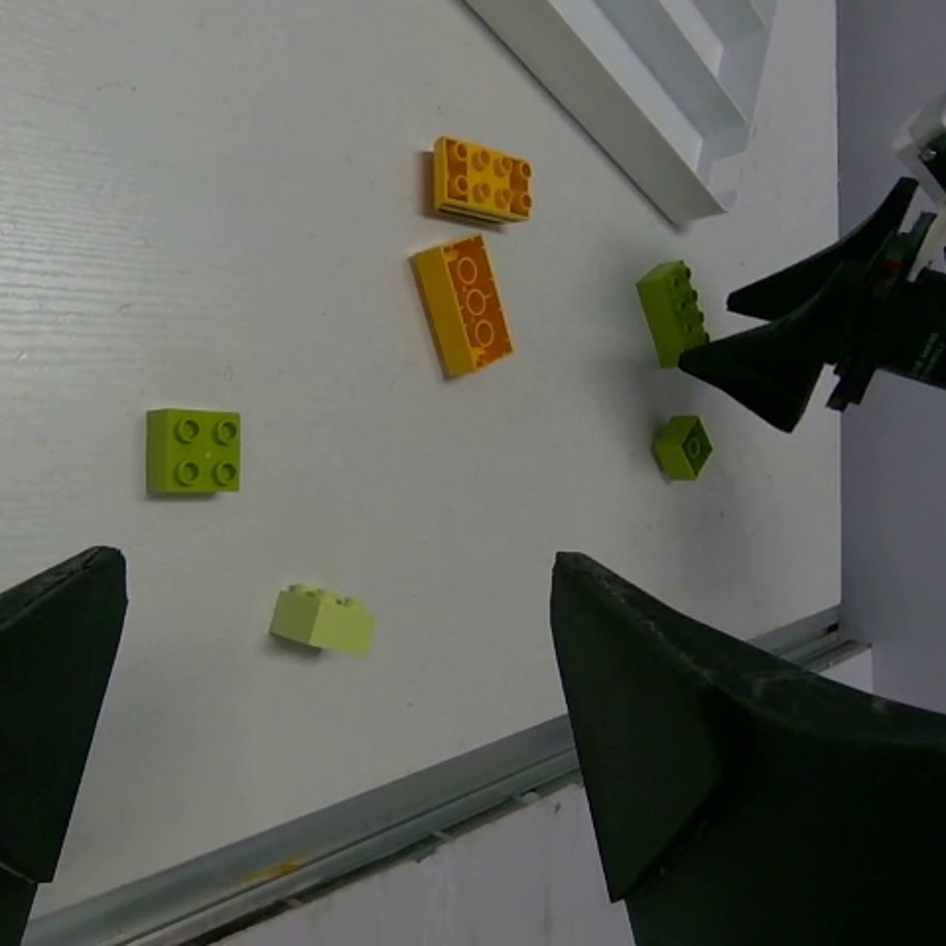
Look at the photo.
> With columns numbered from the right edge, is the column shift that would bring the green lego at <194, 444> to the centre positive or negative?
negative
> From the camera's view, which side of the orange lego at <458, 276> faces away from the green lego at <194, 444>, left or right, so a sideways reach there won't hit the green lego at <194, 444>?
right
> In a coordinate system for this image where y increases upward, would the lime-green brick at <322, 619> get a higher y value than the green lego at <194, 444>?
no
